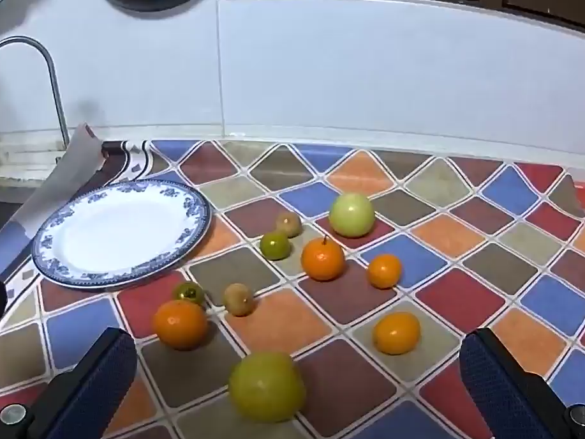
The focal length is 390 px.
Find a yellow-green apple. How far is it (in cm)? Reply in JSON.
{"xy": [267, 385], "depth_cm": 22.8}
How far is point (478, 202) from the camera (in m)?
0.498
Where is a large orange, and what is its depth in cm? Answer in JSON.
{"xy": [181, 323], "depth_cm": 28.4}
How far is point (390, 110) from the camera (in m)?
0.532
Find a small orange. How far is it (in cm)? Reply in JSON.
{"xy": [396, 333], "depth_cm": 28.5}
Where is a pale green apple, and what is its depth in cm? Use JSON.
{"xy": [351, 215], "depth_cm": 41.4}
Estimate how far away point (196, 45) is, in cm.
50.9
